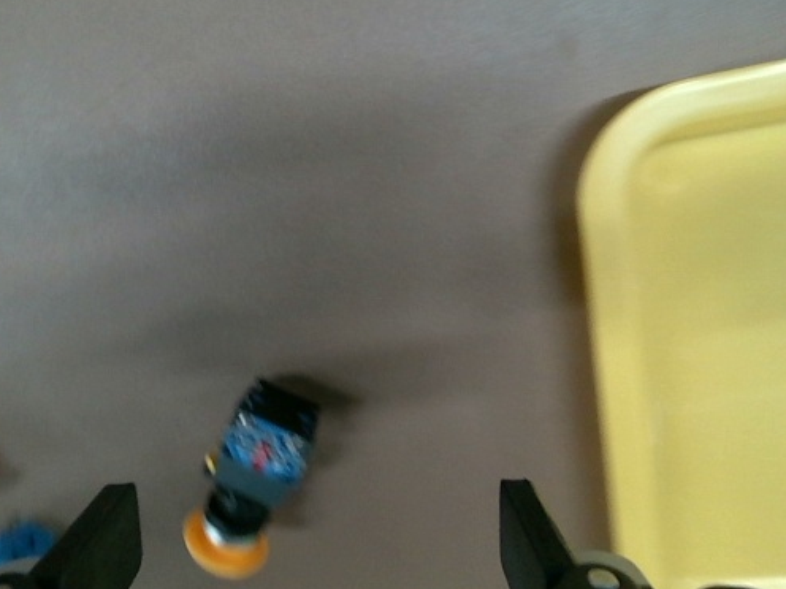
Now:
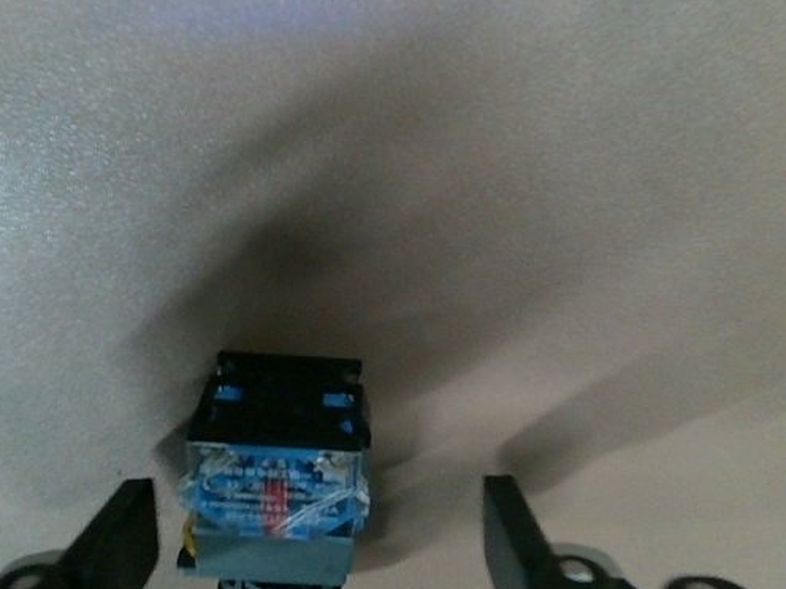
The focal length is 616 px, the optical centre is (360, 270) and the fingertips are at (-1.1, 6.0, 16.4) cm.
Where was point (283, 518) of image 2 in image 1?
[263, 462]
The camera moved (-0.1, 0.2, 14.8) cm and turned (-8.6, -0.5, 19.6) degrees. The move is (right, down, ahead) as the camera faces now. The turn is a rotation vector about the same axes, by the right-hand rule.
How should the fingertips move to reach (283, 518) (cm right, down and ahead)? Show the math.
Match in image 1: (263, 462)
Lens distortion: small
With the camera's turn undone = (263, 462) rotated by (8.6, 0.5, -19.6) degrees = (324, 385)
Shift in y = 385 - 518 = -133 px
Pixels from centre = 385 - 270 = 115 px
Depth = (focal length × move down - pixels from centre × move ahead) / shift = (616 × 0.2 - 115 × 14.8) / (-133) = (123.2 - 1702) / (-133) = -1578.8 / (-133) = 11.9 cm
Right of the camera = (x - centre x) × depth / focal length = (283 - 360) × 11.9 / 616 = -1.5 cm
Down from the camera = (y - centre y) × depth / focal length = (518 - 270) × 11.9 / 616 = 4.8 cm
From the fingertips = (right, down, depth) - fingertips = (-1.5, 4.8, 11.9) - (-1.1, 6.0, 16.4) = (-0.4, -1.2, -4.5) cm
Between the fingers? maybe
